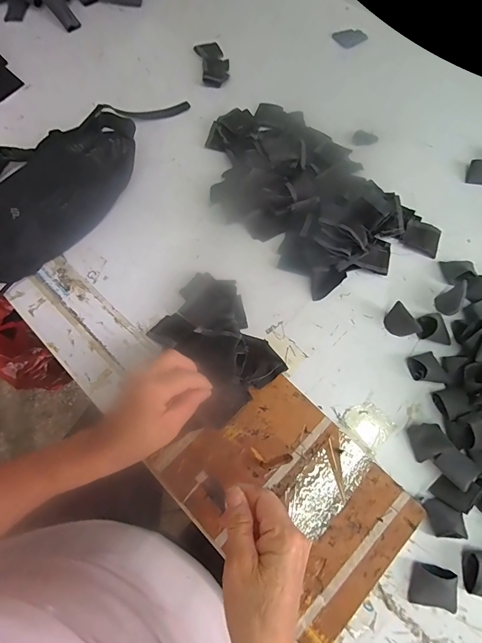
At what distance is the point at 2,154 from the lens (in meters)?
0.537

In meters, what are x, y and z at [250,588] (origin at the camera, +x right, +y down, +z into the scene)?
(0.007, 0.179, 0.230)

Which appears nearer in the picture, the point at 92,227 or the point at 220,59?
the point at 92,227

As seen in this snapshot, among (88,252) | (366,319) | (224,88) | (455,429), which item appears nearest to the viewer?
(455,429)

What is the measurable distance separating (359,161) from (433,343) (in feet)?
0.995

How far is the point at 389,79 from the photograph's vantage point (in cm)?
63.1

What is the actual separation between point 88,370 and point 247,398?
207mm

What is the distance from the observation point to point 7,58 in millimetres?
662

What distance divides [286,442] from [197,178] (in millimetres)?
416

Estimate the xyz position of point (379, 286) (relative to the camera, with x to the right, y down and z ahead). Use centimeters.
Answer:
(19.0, -4.7, 47.0)

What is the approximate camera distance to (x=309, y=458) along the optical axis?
0.383 meters

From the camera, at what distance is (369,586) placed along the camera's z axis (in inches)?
13.35

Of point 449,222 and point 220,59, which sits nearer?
point 449,222

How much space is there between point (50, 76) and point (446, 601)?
98.4 centimetres

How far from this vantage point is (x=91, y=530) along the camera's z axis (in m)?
0.366

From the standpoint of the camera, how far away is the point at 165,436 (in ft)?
1.012

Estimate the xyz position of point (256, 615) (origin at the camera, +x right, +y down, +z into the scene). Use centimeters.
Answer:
(1.0, 18.9, 22.0)

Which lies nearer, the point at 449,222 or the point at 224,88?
the point at 449,222

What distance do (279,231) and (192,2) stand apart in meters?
0.597

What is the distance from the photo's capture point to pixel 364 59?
0.651m

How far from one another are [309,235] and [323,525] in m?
0.343

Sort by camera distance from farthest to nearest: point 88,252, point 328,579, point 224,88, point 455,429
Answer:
point 224,88 → point 88,252 → point 455,429 → point 328,579

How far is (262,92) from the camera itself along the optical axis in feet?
2.001
